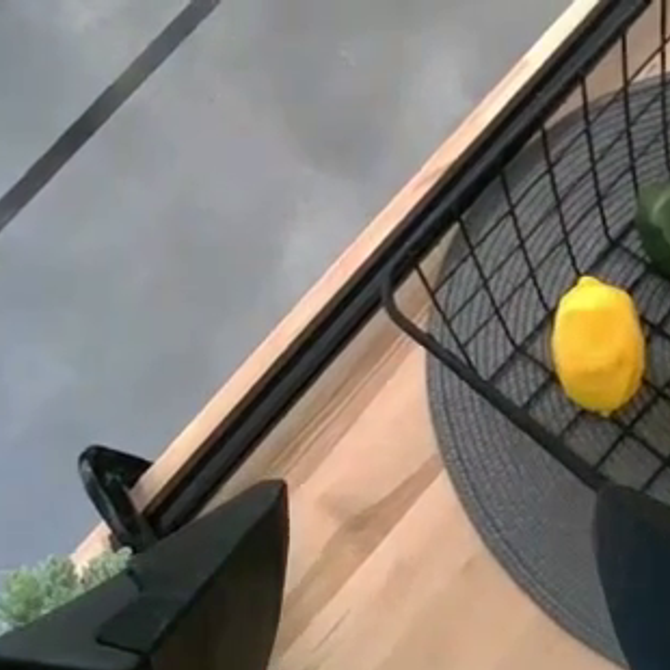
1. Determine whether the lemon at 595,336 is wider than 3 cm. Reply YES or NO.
YES.
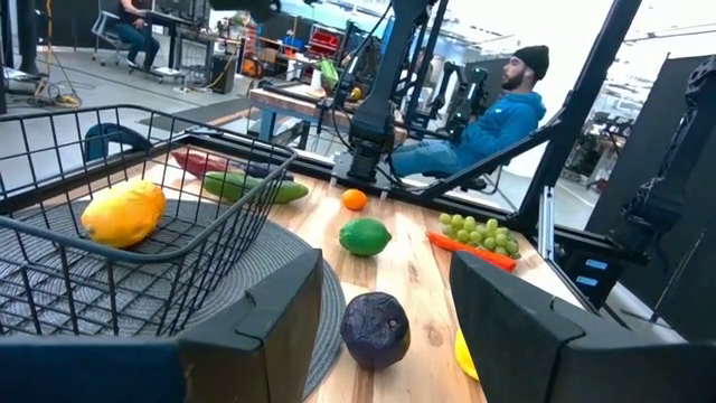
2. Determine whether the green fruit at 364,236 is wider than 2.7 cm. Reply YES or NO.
YES.
